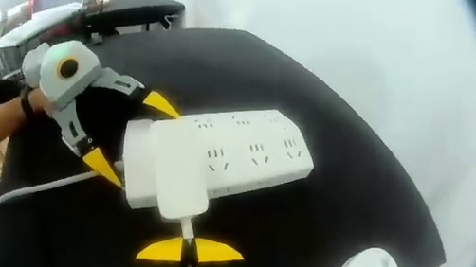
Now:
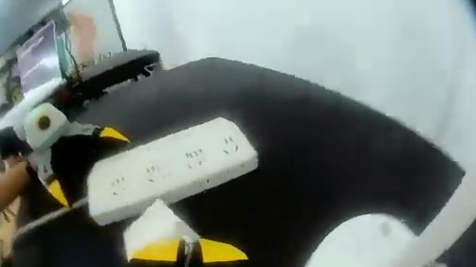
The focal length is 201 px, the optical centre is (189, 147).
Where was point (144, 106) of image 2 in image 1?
[178, 63]
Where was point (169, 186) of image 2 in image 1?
[231, 179]
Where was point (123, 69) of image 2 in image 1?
[142, 12]
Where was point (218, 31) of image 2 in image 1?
[264, 11]
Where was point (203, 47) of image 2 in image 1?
[239, 19]
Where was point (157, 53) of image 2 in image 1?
[183, 6]
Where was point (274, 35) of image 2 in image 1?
[325, 42]
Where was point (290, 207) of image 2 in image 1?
[327, 226]
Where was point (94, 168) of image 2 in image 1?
[129, 130]
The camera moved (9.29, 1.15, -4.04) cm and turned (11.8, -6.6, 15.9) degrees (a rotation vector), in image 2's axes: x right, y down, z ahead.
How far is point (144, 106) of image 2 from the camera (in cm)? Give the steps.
Same point in image 1: (178, 63)
Lens distortion: too large to triangulate
Depth by eye ~ 45.9 cm
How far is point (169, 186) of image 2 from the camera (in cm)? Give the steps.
Same point in image 1: (231, 179)
Lens distortion: small
With the camera's turn undone = (231, 179) rotated by (-11.8, 6.6, -15.9) degrees = (272, 207)
Shift in x = 272 - 169 = 103 px
Pixels from centre = 272 - 189 = 83 px
Depth = (focal length * move right - pixels from centre * move ahead) / shift = (201 * 9.29 - 83 * (-4.04)) / 103 = (1867.29 - (-335.32)) / 103 = 2202.61 / 103 = 21.4 cm
